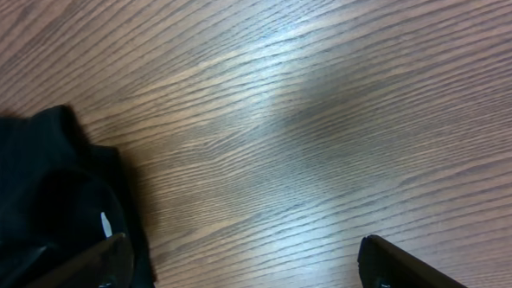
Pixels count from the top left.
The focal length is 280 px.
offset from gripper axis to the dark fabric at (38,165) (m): left by 0.24; down by 0.08
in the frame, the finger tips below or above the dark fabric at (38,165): below
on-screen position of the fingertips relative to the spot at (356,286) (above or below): above
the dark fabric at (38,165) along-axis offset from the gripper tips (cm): 20
